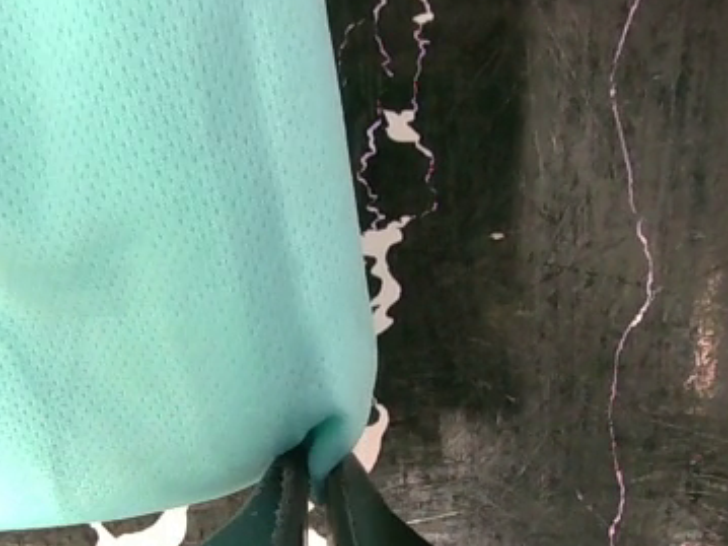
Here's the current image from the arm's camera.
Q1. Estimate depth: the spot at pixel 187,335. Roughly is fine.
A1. 0.13 m

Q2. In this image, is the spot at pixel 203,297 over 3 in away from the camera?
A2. yes

